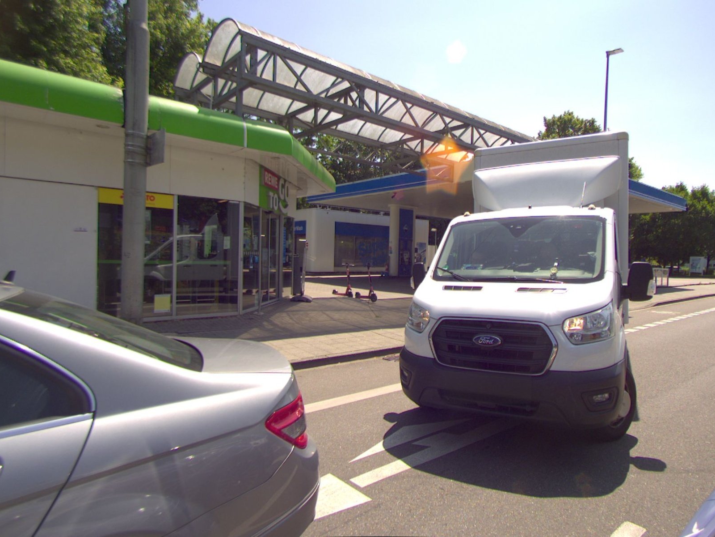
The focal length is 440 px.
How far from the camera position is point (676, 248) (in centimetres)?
5274

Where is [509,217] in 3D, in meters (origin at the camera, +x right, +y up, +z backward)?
(1.71, 0.55, -4.89)

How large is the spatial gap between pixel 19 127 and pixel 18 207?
4.03 feet

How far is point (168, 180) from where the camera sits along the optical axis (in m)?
8.81

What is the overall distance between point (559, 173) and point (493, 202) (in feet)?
2.99

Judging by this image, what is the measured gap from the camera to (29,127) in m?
7.48

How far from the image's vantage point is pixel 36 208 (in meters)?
7.59

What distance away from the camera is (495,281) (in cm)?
404

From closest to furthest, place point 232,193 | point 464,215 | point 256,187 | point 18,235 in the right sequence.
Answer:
point 464,215, point 18,235, point 232,193, point 256,187

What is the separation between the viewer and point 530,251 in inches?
240

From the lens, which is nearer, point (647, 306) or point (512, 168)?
point (512, 168)

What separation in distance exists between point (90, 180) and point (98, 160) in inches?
14.2

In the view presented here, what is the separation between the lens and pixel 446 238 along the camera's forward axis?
16.9ft

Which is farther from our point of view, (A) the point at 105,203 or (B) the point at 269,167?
(B) the point at 269,167

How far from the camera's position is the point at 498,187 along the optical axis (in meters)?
6.04

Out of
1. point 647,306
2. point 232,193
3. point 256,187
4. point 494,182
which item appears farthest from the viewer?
point 647,306

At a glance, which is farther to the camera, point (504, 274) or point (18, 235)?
point (18, 235)

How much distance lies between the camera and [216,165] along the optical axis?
30.7 feet

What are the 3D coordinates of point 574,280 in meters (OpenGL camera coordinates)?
(1.92, -0.10, -3.84)

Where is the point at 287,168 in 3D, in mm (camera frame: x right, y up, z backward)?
(-1671, 2308, -10689)

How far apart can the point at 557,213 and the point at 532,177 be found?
1408mm

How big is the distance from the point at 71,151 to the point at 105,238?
150 centimetres

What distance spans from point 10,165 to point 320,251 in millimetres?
24299
